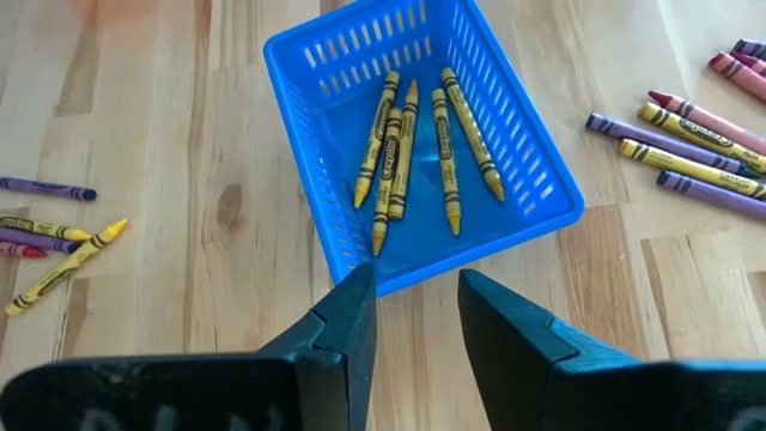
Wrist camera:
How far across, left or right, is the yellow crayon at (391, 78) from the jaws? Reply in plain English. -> 1.0 cm left.
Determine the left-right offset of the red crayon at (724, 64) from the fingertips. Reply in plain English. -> Close to 18.4 cm right.
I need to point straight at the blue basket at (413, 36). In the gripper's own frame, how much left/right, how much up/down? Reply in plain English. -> Move 0.3 cm right and 7.5 cm up.
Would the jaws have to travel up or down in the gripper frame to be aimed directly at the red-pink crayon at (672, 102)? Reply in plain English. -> Go up.
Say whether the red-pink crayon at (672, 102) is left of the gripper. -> nope
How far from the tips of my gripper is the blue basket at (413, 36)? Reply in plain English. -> The gap is 17.9 cm.
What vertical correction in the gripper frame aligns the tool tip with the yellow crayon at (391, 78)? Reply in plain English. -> It's 5.1 cm up.
